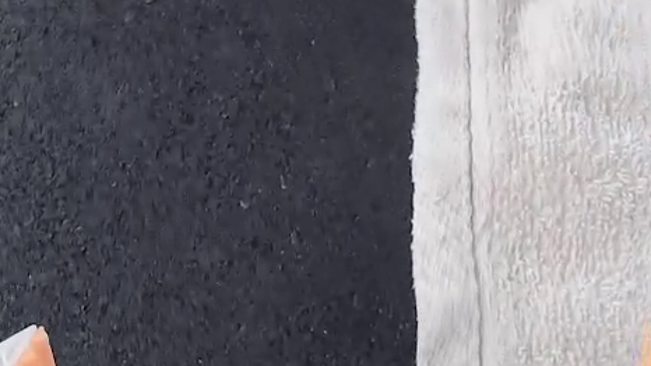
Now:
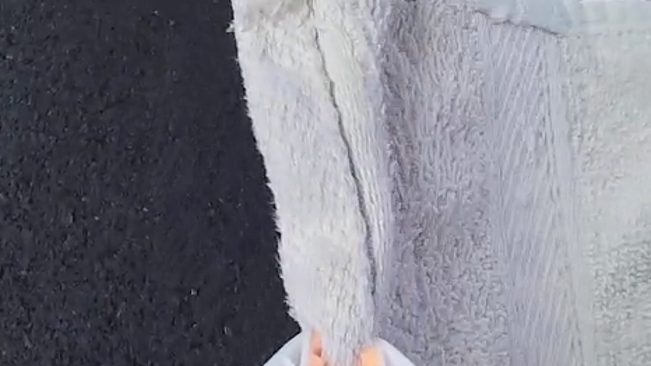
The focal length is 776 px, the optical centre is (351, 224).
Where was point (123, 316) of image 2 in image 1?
[372, 169]
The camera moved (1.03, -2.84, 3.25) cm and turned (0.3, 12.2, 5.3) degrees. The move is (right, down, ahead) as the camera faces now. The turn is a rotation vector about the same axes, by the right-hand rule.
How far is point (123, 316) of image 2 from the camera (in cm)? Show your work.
In image 1: (372, 169)
Lens distortion: too large to triangulate
Depth by eye ≈ 14.4 cm
